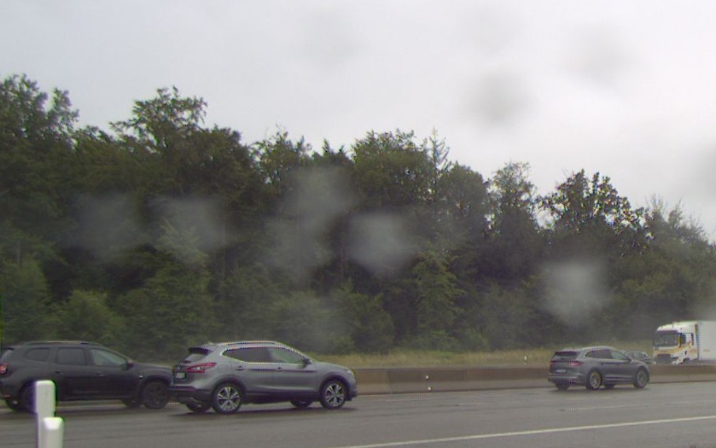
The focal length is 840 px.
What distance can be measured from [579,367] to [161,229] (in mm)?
49375

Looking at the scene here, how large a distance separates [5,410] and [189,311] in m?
52.1

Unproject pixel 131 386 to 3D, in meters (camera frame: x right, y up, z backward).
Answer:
(-5.51, -3.90, -21.67)

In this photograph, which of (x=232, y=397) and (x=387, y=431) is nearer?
(x=387, y=431)

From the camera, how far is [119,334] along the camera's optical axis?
74.1 m

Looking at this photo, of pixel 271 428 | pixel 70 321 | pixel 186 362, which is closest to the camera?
pixel 271 428

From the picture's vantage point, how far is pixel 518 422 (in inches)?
495

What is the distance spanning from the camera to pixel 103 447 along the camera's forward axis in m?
10.8

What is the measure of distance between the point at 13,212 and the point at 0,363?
69.2 meters

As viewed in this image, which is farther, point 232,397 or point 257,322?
point 257,322

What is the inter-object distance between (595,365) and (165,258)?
162 ft

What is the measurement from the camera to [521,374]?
32969mm

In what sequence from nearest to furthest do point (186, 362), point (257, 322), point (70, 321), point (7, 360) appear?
1. point (186, 362)
2. point (7, 360)
3. point (70, 321)
4. point (257, 322)

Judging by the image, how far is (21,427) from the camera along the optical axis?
4455 millimetres

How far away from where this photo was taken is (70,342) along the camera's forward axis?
68091 mm

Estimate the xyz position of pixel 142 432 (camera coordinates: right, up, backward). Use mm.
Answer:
(-3087, -2928, -12658)

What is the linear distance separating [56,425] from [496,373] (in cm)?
2891

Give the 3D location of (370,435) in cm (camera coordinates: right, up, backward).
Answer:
(17, -273, -1122)

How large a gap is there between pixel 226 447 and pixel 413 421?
4058 millimetres

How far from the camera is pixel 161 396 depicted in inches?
728

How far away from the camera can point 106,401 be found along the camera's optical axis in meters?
21.1

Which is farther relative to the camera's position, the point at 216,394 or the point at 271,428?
the point at 216,394

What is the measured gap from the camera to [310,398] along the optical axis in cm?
1990
